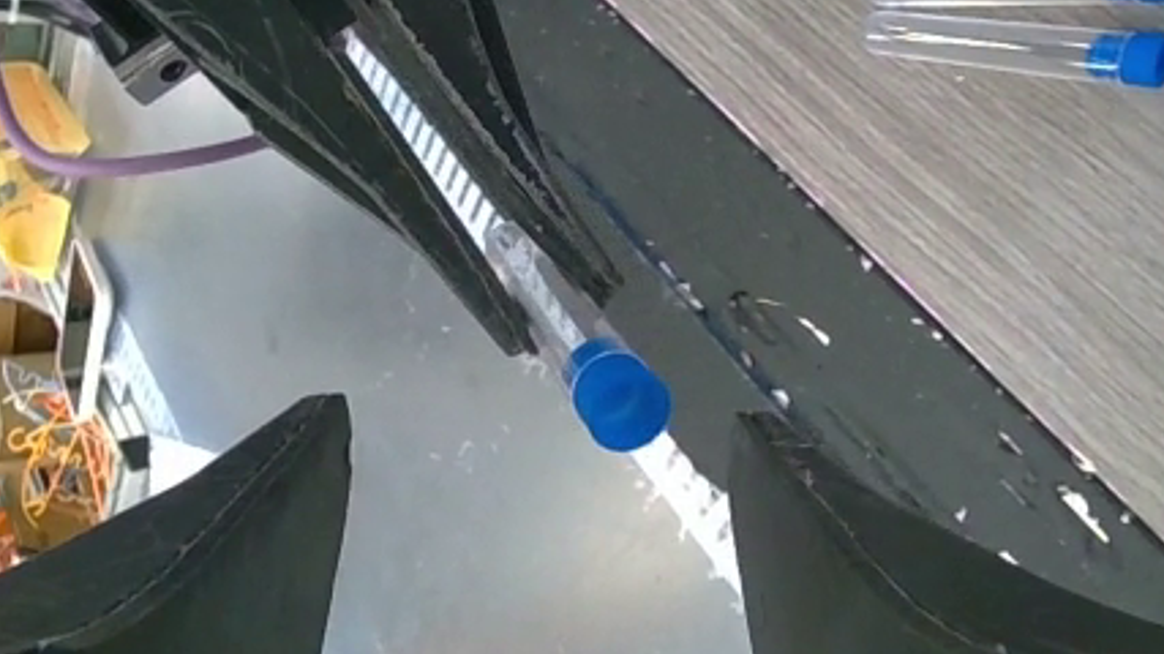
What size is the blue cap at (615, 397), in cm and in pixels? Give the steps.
Physical size ~ 1.7 cm
Edges: (572, 354), (655, 437)
Size in the image = sqrt((655 - 572)**2 + (437 - 354)**2) = 117 px
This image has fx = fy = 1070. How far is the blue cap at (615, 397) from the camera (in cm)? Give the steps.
Depth = focal length * physical size / size in the image = 1070 * 1.7 / 117 = 15.5 cm
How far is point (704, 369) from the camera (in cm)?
37.9
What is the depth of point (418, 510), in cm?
53.3
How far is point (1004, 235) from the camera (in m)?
0.292
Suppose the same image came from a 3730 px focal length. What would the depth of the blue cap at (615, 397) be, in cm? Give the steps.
Depth = focal length * physical size / size in the image = 3730 * 1.7 / 117 = 54.2 cm
